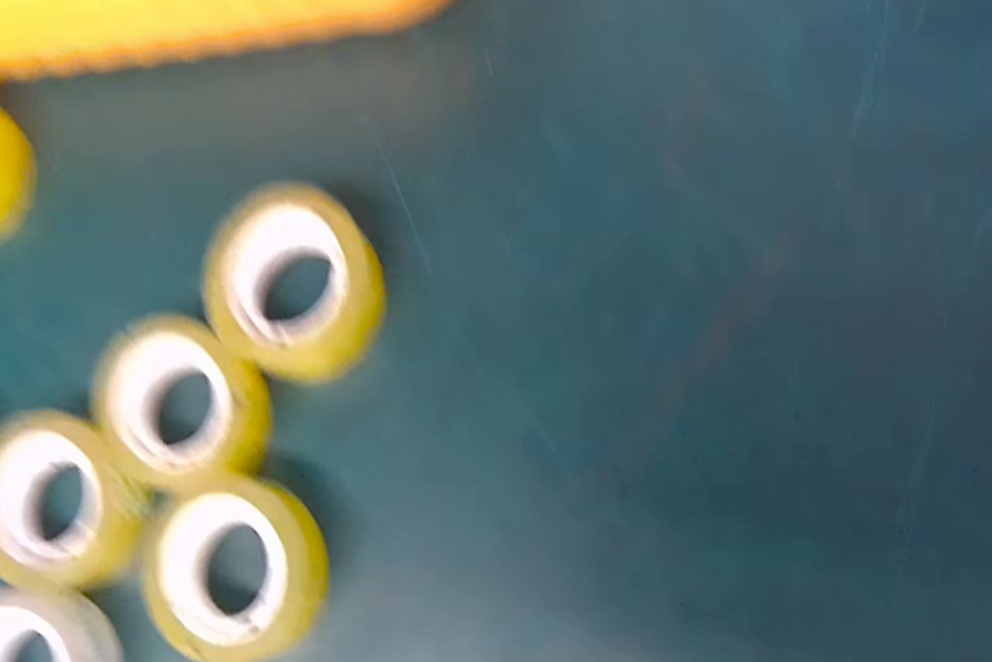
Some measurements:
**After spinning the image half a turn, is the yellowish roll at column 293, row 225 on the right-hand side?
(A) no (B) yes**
(B)

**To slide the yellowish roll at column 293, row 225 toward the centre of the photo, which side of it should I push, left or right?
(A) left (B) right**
(A)

